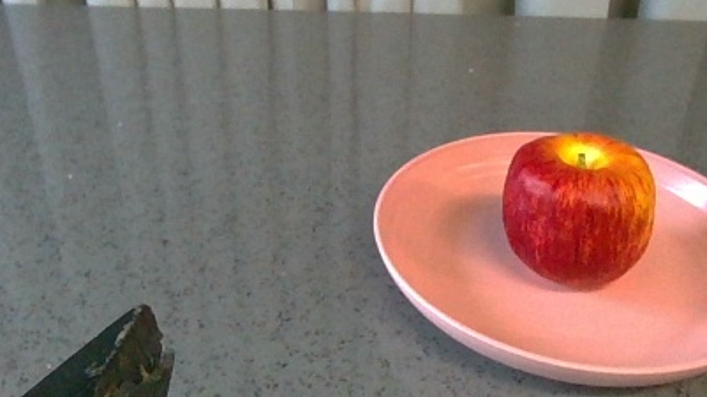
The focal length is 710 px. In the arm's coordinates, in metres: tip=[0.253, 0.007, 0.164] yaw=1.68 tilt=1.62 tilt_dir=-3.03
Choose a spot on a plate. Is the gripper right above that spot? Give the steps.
Plate: pixel (672, 320)
Spot straight below the gripper: below the picture
Gap right in the picture ~ 0.128 m
Gap up in the picture ~ 0.170 m
Picture right, in the arm's axes = (cos(yaw), sin(yaw)) = (cos(1.68), sin(1.68)) = (-0.109, 0.994)
Picture up, in the arm's axes = (-sin(yaw), cos(yaw)) = (-0.994, -0.109)
Move = gap right * picture right + gap up * picture up = 0.128 * (-0.109, 0.994) + 0.170 * (-0.994, -0.109) = (-0.183, 0.109) m
New position = tip + move = (0.253, 0.007) + (-0.183, 0.109) = (0.070, 0.116) m
Length of the move = sqrt((-0.183)**2 + 0.109**2) = 0.213 m
Lined up (within 0.02 m)? 0.213 >= 0.02, so no
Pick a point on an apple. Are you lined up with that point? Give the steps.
Apple: pixel (579, 191)
Spot straight below the gripper: below the picture
Gap right in the picture ~ 0.079 m
Gap up in the picture ~ 0.183 m
Picture right, in the arm's axes = (cos(yaw), sin(yaw)) = (cos(1.68), sin(1.68)) = (-0.109, 0.994)
Picture up, in the arm's axes = (-sin(yaw), cos(yaw)) = (-0.994, -0.109)
Move = gap right * picture right + gap up * picture up = 0.079 * (-0.109, 0.994) + 0.183 * (-0.994, -0.109) = (-0.191, 0.059) m
New position = tip + move = (0.253, 0.007) + (-0.191, 0.059) = (0.062, 0.066) m
Length of the move = sqrt((-0.191)**2 + 0.059**2) = 0.200 m
Lined up (within 0.02 m)? 0.200 >= 0.02, so no
